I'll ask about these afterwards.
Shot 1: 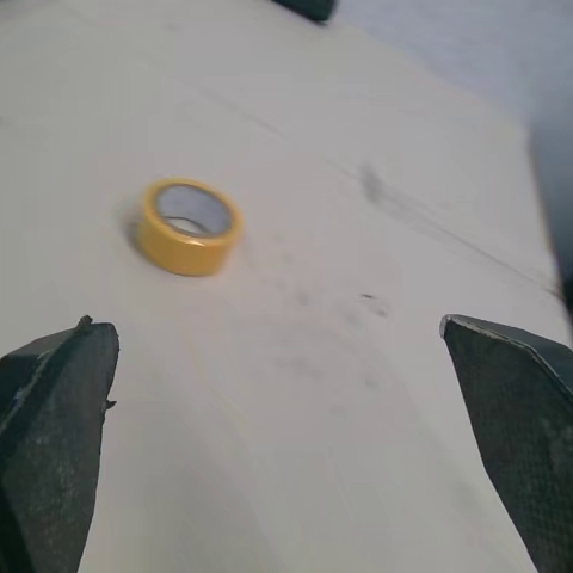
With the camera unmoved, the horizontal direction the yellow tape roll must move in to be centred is right.
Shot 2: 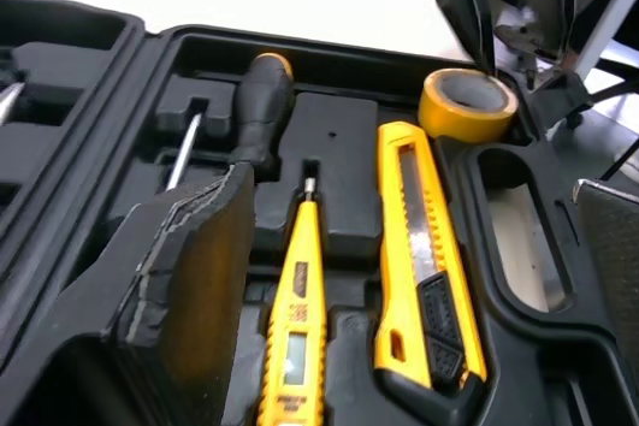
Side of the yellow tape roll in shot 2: right.
